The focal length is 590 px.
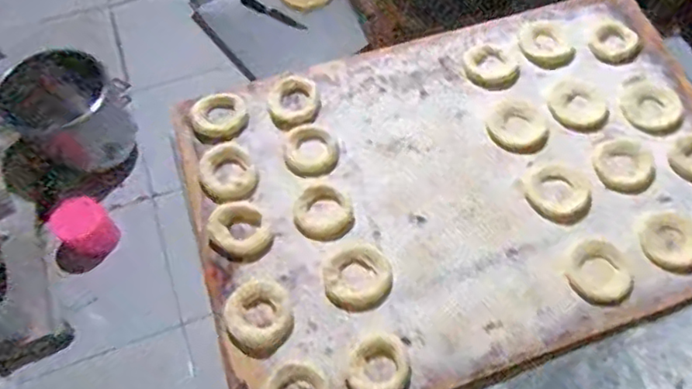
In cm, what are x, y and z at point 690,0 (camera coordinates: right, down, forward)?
(110.1, -62.9, 175.2)

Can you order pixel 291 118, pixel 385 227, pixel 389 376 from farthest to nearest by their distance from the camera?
pixel 291 118 → pixel 385 227 → pixel 389 376

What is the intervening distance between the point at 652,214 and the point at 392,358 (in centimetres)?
32.4

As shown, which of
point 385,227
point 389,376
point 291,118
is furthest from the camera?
point 291,118

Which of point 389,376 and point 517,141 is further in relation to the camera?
point 517,141

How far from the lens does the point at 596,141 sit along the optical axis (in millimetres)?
663

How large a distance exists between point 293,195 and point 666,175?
16.61 inches

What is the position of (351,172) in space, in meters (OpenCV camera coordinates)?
(0.007, -0.025, 0.684)

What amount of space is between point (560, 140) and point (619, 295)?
200mm

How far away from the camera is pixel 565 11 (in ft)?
2.516

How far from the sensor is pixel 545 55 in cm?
73.3

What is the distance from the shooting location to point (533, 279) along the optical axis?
1.928 feet

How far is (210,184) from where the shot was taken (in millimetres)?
691

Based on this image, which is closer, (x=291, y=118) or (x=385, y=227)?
(x=385, y=227)

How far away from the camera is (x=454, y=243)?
62.5cm

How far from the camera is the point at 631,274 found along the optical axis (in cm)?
57.4

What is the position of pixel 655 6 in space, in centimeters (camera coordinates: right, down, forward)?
(102.7, -63.2, 183.8)

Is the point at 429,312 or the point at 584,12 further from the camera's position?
the point at 584,12

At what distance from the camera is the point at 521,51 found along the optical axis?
29.17 inches

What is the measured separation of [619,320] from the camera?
55.8 cm

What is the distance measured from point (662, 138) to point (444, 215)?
27.9 centimetres

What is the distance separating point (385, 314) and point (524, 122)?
28.8cm

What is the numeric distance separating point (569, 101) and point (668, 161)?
0.456 ft
